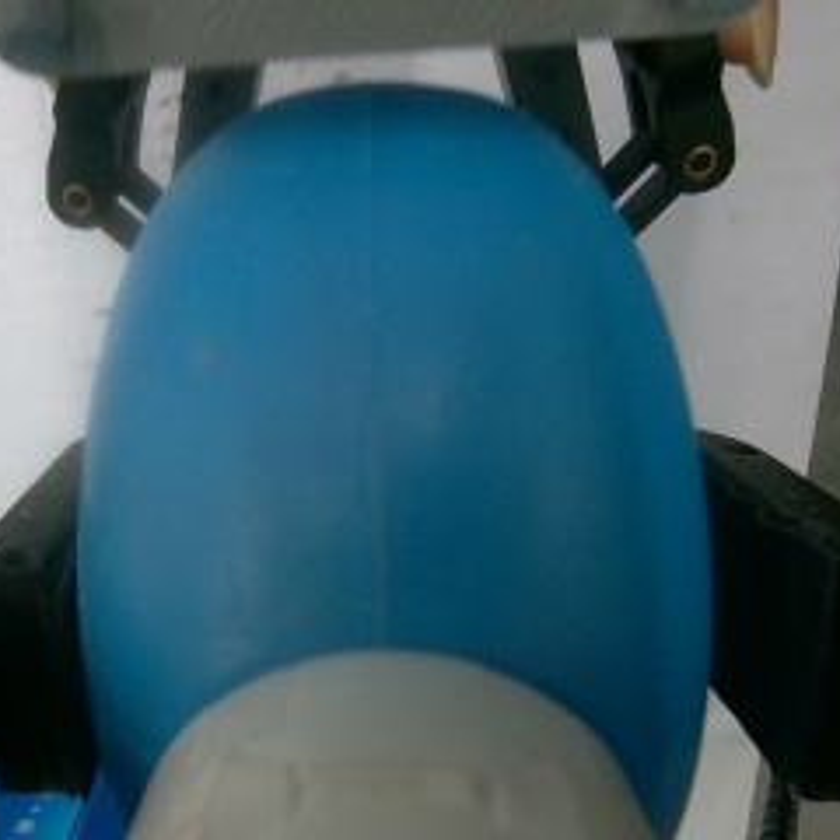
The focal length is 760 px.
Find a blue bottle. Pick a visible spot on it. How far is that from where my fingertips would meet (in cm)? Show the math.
Where the fingertips would meet: at (394, 471), depth ≈ 11.4 cm
Blue bottle: at (393, 439), depth ≈ 5.8 cm
Ahead = object depth − fingertip depth = 5.8 − 11.4 = -5.6 cm
Right of the fingertips ≈ -0.5 cm
Down from the fingertips ≈ -0.6 cm
Distance = √(ahead² + right² + down²) = √((-5.6)² + (-0.5)² + (-0.6)²) = 5.7 cm
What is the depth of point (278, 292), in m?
0.061
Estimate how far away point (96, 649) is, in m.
0.065
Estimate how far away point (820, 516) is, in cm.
7.5
